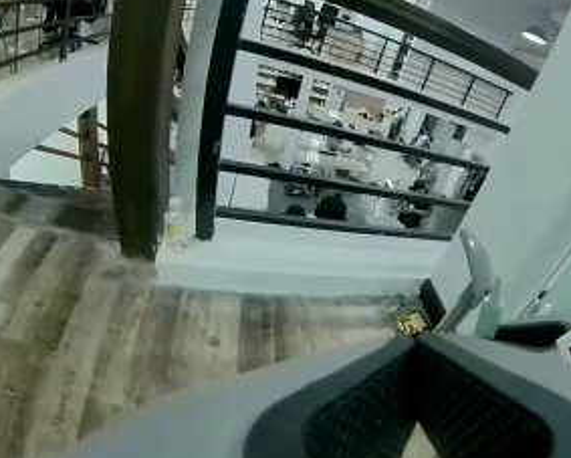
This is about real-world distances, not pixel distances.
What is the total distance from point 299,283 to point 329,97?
6445 mm

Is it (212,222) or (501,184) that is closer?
(501,184)

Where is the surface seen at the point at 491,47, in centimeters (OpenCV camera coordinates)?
(57.4, -54.9, 65.5)

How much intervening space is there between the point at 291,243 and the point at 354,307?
12.85 inches

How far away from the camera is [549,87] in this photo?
1.819ft

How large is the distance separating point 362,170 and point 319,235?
5.341 meters

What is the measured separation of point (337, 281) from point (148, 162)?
706 millimetres

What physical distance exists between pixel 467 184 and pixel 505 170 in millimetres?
4043

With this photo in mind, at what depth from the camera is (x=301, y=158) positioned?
632.8cm

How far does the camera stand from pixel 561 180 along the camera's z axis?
1.744 ft

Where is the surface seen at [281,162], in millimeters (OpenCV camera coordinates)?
(-110, -1283, 6008)

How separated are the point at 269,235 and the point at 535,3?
19.449ft

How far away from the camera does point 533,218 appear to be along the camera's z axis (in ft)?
2.043

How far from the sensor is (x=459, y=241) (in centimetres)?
94.5

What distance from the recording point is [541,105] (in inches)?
23.06

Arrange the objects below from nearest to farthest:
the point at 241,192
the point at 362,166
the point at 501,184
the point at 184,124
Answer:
the point at 501,184, the point at 184,124, the point at 241,192, the point at 362,166

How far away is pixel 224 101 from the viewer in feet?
2.690

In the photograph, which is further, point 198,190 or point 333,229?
point 333,229

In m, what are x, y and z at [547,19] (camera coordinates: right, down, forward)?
(4.348, -3.802, 3.199)

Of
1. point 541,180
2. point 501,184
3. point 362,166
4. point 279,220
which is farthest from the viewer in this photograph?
point 362,166

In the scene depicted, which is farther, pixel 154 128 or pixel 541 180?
pixel 154 128

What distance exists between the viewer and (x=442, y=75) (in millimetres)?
5088

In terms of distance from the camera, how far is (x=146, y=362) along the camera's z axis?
0.850 meters
